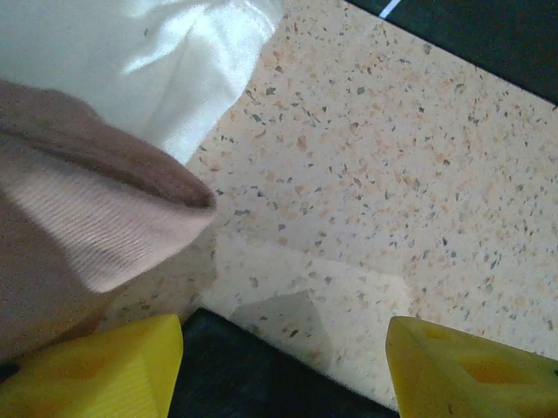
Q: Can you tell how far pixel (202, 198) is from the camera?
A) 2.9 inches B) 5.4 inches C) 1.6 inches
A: A
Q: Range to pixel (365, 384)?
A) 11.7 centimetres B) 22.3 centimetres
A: A
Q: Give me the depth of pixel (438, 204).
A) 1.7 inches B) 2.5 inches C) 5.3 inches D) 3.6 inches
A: C
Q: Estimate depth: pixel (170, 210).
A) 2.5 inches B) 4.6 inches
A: A
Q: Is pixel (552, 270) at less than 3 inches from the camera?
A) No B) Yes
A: A
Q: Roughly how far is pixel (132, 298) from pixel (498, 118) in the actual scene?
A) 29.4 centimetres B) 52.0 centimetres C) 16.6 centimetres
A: C
